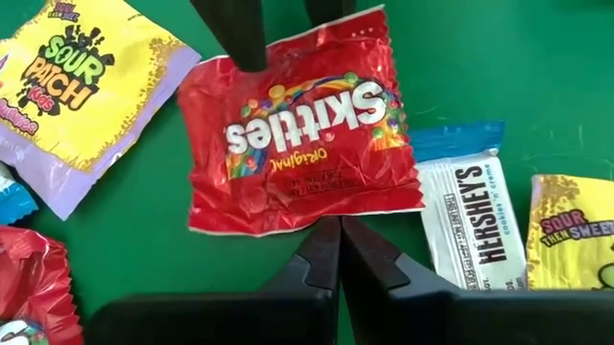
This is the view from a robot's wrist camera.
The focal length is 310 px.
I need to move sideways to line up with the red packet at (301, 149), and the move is 1.4 centimetres to the left.
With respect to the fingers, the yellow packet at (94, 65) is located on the left.
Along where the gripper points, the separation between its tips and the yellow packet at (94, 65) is 4.4 centimetres.
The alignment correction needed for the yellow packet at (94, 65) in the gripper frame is 10.4 centimetres to the left and 5.3 centimetres up.
